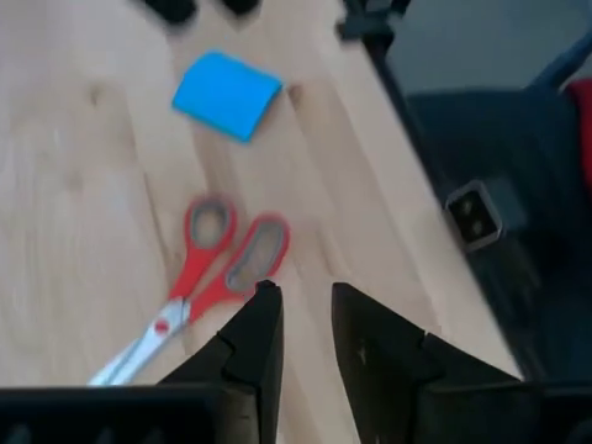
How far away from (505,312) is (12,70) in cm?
45.4

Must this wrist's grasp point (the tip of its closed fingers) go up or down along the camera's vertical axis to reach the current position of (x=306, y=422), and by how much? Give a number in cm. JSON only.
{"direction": "down", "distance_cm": 11.5}

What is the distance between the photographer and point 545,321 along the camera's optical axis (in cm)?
53.1

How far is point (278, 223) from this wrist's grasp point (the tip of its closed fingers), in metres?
0.207

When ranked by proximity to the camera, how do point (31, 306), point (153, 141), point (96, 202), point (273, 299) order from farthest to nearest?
1. point (153, 141)
2. point (96, 202)
3. point (31, 306)
4. point (273, 299)

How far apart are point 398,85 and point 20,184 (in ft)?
1.118

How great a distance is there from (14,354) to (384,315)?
0.903 ft

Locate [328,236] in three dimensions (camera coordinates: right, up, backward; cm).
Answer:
(2.5, -1.1, -32.0)

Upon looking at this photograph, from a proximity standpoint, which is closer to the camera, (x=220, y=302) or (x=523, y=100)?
(x=220, y=302)

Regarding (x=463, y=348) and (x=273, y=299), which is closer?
(x=273, y=299)

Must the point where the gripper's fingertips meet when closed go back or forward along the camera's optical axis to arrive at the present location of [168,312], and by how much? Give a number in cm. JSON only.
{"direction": "forward", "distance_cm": 16.7}

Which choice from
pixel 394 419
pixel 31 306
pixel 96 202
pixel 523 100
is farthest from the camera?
pixel 523 100

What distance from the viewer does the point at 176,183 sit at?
12.37 inches

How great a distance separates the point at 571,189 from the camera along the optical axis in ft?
1.929

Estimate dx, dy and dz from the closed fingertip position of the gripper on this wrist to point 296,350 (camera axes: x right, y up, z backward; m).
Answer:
(-0.002, -0.071, -0.173)

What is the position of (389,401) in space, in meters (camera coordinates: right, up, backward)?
(0.016, -0.031, -0.069)

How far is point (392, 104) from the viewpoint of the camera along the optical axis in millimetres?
380

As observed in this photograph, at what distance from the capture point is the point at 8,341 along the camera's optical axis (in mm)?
253

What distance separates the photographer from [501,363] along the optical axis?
0.306m

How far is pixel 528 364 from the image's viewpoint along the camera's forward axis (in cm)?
30.9

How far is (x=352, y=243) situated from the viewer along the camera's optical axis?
321 mm

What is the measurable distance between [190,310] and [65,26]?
0.287m

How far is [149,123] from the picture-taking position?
1.081ft

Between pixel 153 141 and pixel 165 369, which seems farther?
pixel 153 141

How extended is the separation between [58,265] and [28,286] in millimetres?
24

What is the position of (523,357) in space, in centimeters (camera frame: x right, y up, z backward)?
(17.1, -10.2, -31.1)

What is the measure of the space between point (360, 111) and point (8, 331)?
0.330 meters
